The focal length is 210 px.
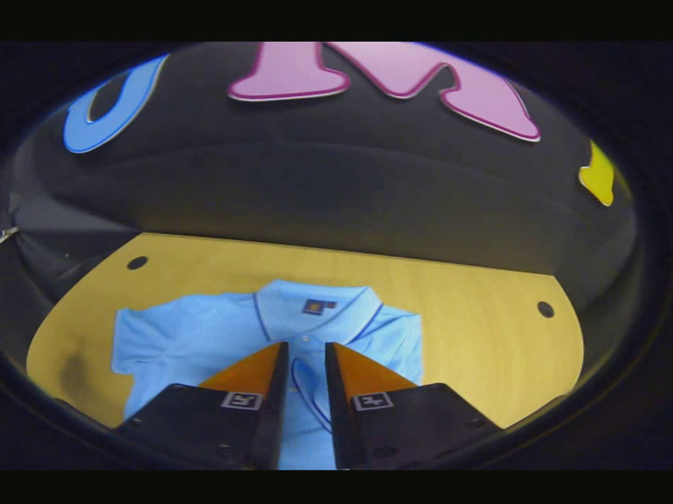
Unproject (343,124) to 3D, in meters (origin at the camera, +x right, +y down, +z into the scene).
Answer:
(0.015, -0.165, 0.196)

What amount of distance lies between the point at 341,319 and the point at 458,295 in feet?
0.75

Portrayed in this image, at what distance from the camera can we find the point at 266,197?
0.30 meters

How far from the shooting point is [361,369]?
0.10 metres

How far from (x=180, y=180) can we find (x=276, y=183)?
0.587 ft

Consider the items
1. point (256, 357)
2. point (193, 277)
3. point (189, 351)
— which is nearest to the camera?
point (256, 357)

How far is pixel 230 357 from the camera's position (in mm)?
199

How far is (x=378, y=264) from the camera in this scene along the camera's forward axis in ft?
1.24

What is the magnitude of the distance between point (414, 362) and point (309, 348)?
0.14m

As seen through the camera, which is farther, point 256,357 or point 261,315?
point 261,315

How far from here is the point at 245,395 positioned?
2.33 inches

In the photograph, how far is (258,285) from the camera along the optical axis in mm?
308

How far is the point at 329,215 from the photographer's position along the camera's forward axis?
0.32 m

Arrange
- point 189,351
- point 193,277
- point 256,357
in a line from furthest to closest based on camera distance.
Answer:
1. point 193,277
2. point 189,351
3. point 256,357

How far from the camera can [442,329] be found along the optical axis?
26.6cm

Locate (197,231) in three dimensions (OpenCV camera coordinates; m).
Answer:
(-0.295, -0.058, 0.383)

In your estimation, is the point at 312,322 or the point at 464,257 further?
the point at 464,257

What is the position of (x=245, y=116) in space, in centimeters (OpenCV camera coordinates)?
(-9.8, -19.2, 18.2)

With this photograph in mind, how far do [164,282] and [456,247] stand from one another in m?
0.53

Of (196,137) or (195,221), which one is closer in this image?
(196,137)

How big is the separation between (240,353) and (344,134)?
31.9 centimetres

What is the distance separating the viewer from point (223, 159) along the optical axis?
0.24m

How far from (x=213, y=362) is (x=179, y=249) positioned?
299mm
